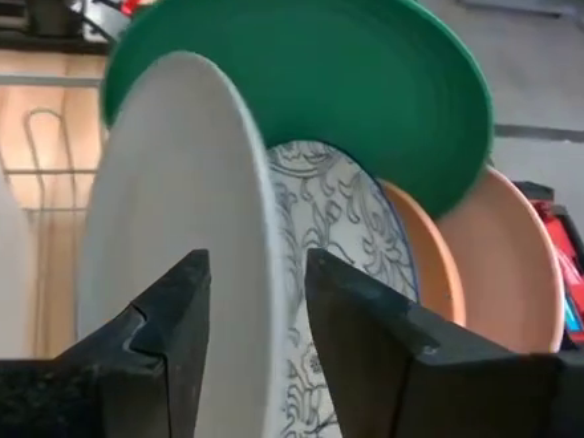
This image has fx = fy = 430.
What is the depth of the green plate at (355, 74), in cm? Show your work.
Physical span ≈ 20.6 cm
Opposite edges: (134, 21), (490, 123)
Apparent span = √((490 − 134)² + (123 − 21)²) = 370 px
Depth = focal length × physical span / apparent span = 430 × 20.6 / 370 = 23.9 cm
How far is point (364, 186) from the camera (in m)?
0.230
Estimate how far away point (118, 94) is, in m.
0.272
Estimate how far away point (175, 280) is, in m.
0.085
